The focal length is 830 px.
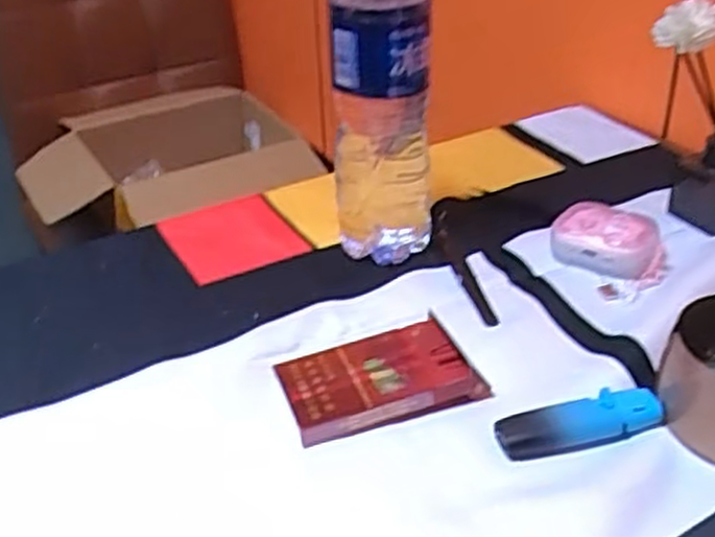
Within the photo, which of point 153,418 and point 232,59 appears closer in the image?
point 153,418

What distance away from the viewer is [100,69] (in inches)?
53.41

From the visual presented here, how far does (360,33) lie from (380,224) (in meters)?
0.13

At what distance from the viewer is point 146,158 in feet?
4.31

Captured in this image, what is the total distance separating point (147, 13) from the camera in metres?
1.34

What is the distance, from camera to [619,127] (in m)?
0.74

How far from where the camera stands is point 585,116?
0.77m

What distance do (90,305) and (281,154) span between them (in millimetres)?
662

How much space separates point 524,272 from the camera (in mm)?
556

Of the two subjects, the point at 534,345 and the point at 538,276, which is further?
the point at 538,276

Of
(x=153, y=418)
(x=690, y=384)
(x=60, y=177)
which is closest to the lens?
(x=690, y=384)

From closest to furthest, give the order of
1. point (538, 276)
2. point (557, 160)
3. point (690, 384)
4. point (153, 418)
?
point (690, 384), point (153, 418), point (538, 276), point (557, 160)

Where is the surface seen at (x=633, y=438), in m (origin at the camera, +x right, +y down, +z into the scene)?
(0.138, 0.085, 0.416)

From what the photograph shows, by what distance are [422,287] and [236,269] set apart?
0.432 ft

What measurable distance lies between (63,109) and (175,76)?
0.20 metres

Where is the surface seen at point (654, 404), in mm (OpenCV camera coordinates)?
(152, 70, 425)

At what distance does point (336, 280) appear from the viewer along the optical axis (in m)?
0.55

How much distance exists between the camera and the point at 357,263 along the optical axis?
57.6cm

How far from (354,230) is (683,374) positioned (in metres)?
0.23

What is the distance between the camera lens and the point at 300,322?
509 millimetres

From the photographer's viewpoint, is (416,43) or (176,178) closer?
(416,43)

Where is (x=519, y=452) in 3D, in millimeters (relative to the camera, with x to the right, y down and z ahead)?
(79, 90, 408)

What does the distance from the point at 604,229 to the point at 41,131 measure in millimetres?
1084
